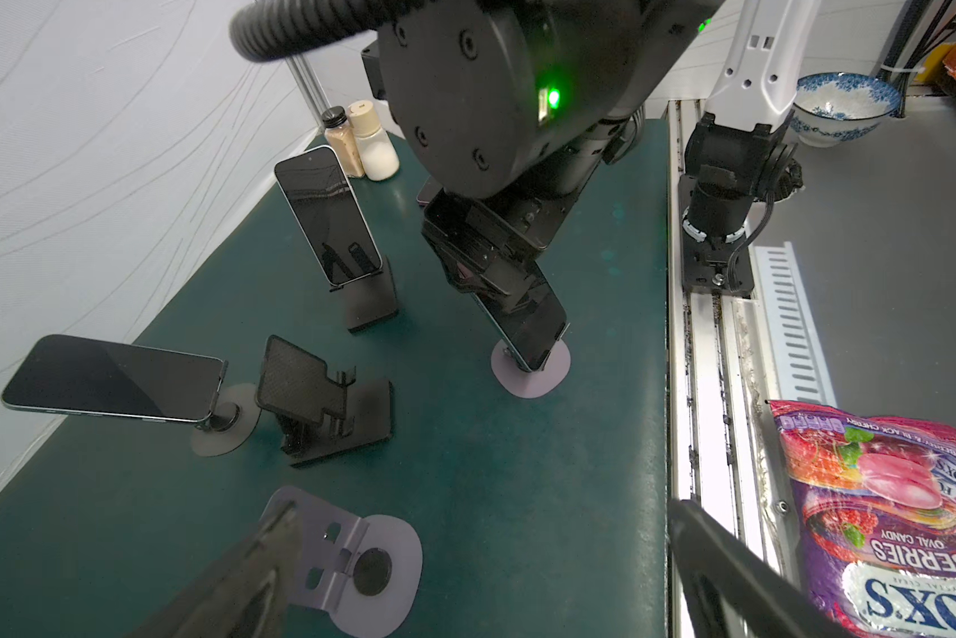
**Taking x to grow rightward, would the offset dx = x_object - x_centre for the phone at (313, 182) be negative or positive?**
Negative

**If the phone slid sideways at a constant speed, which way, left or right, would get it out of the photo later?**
Right

